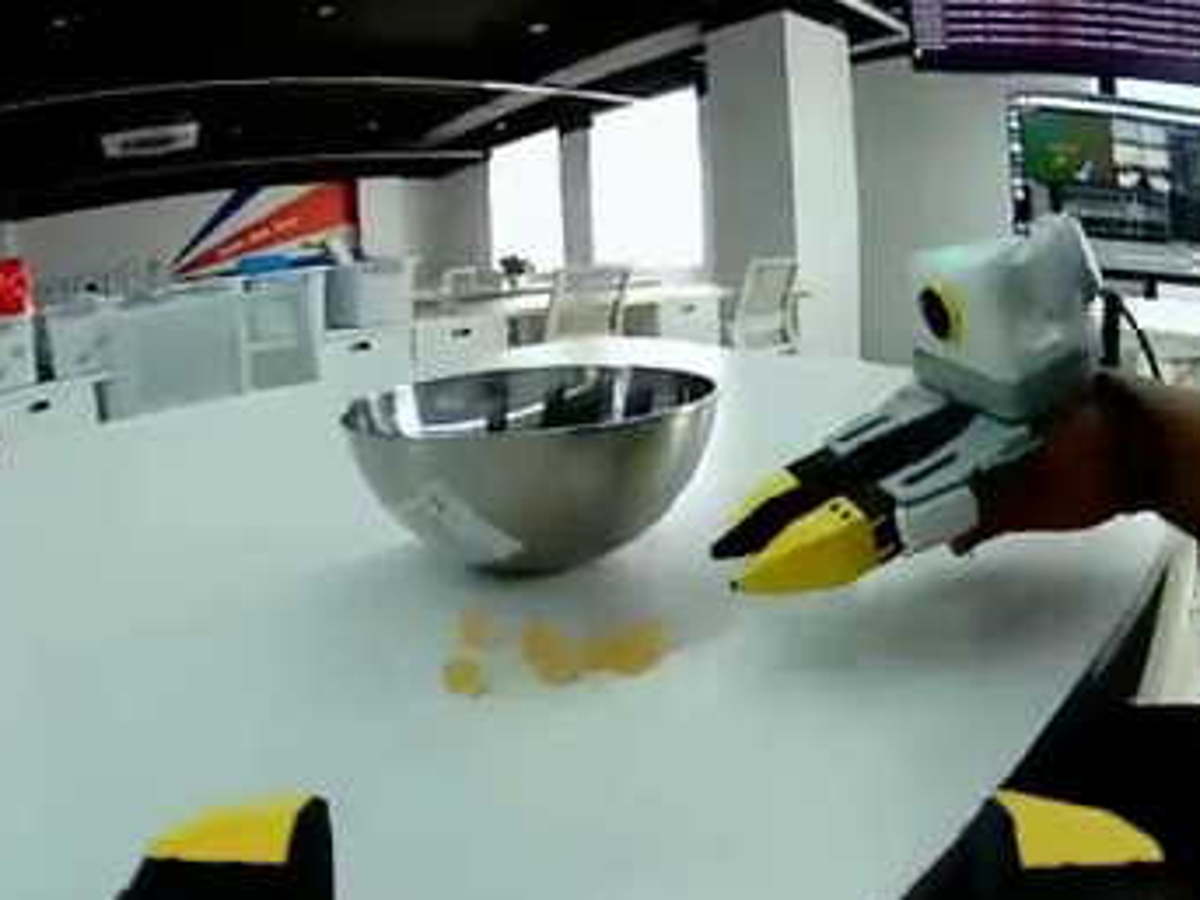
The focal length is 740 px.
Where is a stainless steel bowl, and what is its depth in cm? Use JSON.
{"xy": [537, 467], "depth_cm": 30.6}
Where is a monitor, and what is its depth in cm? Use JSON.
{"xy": [1110, 162], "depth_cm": 88.2}
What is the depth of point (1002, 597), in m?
0.326
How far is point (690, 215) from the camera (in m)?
5.422
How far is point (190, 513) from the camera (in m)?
0.493
